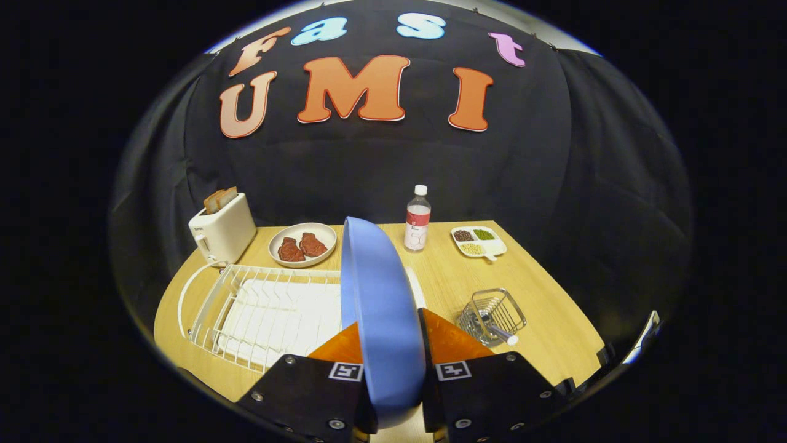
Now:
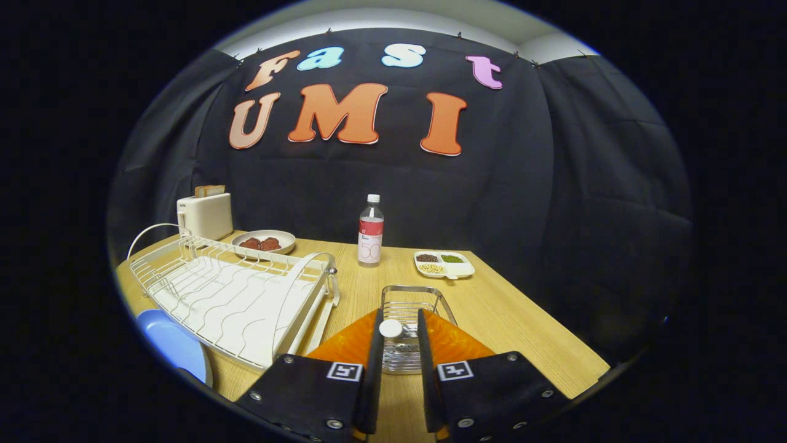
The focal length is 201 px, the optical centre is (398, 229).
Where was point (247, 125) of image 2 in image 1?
[241, 111]
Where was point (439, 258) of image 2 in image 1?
[473, 235]
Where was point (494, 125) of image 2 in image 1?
[517, 101]
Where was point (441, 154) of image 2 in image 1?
[468, 130]
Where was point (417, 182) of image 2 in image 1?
[446, 159]
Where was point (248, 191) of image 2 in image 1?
[257, 181]
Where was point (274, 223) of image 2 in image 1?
[295, 210]
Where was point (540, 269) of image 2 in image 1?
[550, 237]
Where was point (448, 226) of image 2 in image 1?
[474, 199]
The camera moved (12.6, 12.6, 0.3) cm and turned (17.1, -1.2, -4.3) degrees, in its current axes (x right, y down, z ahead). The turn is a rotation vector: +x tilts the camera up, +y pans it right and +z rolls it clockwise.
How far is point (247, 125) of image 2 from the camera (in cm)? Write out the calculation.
Same point in image 1: (241, 111)
Lens distortion: too large to triangulate
Estimated depth ≈ 56.5 cm
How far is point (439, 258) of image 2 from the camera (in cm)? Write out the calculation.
Same point in image 1: (473, 235)
Lens distortion: small
Corrected for the turn = (473, 235) rotated by (-17.1, 1.2, 4.3) degrees = (480, 304)
Disparity in y = 304 - 258 = 46 px
Pixels from centre = 304 - 229 = 75 px
Depth = (focal length * move down - pixels from centre * move ahead) / disparity = (201 * 12.6 - 75 * 0.3) / 46 = (2532.6 - 22.5) / 46 = 2510.1 / 46 = 54.6 cm
